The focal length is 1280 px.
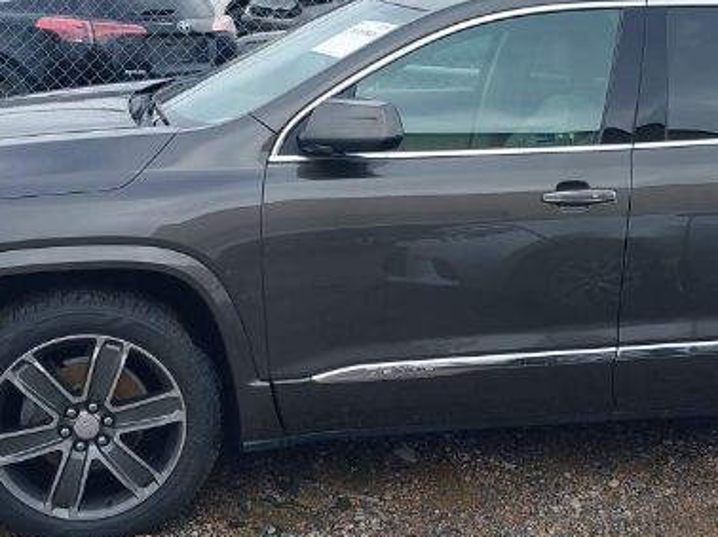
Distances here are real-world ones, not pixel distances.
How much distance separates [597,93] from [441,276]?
2.58 feet

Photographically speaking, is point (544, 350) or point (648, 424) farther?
point (648, 424)

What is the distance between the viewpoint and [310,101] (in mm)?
3905

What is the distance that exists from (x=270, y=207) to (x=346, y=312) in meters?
0.39

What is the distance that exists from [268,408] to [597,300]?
1.07 meters

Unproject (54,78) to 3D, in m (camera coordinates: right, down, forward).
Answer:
(-1.98, -1.24, 8.56)

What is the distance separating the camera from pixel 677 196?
396 cm

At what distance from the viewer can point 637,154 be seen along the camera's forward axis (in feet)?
13.0

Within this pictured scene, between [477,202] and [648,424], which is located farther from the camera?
[648,424]

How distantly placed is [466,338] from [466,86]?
793 millimetres

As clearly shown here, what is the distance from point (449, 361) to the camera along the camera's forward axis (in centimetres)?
393

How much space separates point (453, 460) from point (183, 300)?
3.90 ft

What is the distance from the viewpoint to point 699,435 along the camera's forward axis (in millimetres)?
4747

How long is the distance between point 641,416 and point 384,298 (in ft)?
3.26

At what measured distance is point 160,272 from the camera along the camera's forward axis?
3812mm

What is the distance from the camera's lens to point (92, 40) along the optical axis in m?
8.56

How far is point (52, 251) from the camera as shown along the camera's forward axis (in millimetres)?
3746

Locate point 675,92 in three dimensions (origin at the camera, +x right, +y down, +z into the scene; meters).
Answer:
(1.02, -0.57, 4.06)

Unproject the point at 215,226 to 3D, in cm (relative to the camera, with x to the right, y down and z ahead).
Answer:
(-42, -12, 380)

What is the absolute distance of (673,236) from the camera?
397 cm

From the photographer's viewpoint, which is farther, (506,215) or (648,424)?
(648,424)
